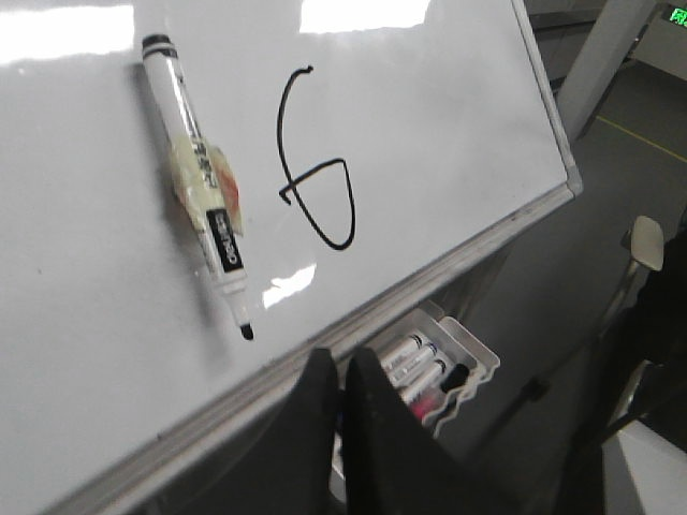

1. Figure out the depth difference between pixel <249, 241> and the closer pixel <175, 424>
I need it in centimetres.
4.4 centimetres.
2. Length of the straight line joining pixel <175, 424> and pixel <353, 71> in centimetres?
23.9 centimetres.
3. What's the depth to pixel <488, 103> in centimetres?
46.5 centimetres.
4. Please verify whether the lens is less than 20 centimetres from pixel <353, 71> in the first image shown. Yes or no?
No.
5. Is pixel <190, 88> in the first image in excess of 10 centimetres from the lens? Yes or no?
Yes.
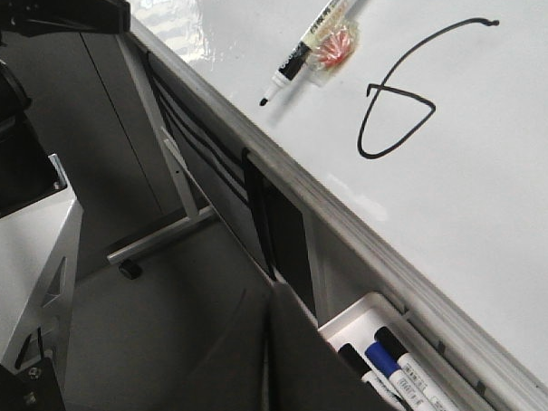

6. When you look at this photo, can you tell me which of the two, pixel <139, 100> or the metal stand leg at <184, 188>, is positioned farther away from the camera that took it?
The metal stand leg at <184, 188>.
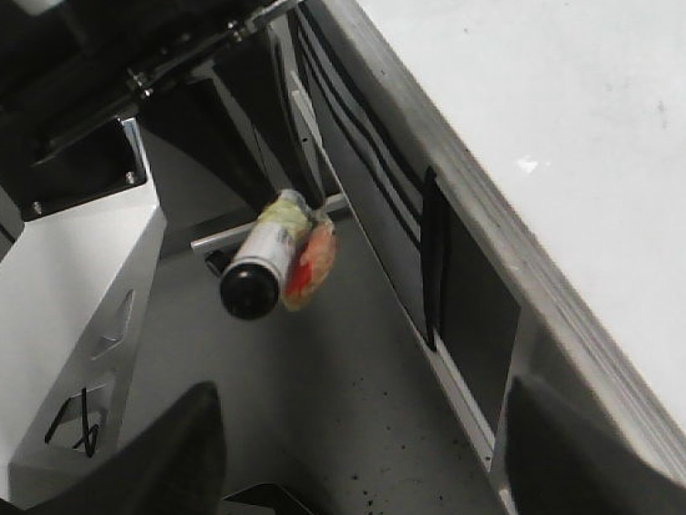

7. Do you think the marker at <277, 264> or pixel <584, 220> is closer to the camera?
The marker at <277, 264>.
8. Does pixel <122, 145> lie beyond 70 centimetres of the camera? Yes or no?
No.
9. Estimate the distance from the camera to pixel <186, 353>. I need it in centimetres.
123.3 centimetres.
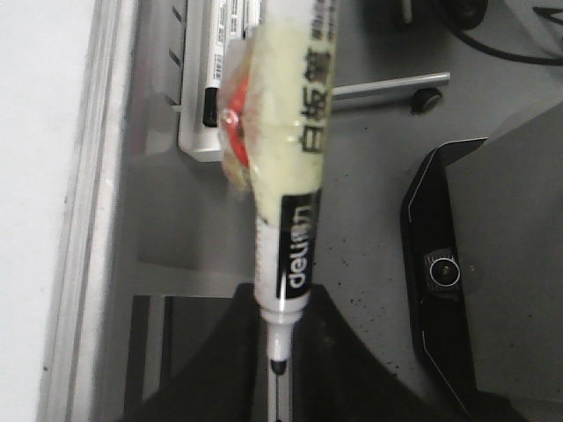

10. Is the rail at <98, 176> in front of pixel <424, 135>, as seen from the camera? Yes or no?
Yes.
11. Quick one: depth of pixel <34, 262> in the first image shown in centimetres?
20.7 centimetres.
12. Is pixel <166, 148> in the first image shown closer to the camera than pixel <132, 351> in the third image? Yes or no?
Yes.
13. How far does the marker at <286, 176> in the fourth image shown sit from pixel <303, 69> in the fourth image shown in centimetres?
2.3 centimetres.
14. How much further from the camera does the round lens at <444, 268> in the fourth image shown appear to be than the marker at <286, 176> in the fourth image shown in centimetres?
72.9 centimetres.
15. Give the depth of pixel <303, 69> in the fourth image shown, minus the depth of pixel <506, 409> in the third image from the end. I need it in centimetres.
-13.8 centimetres.
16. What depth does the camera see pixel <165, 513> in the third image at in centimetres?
8.2 centimetres.
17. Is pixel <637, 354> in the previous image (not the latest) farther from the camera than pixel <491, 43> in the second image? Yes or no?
No.
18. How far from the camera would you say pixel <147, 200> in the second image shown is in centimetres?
126.6 centimetres.
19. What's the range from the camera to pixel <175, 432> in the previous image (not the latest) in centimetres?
9.1 centimetres.
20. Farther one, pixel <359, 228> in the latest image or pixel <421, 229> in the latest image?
Pixel <359, 228> in the latest image.
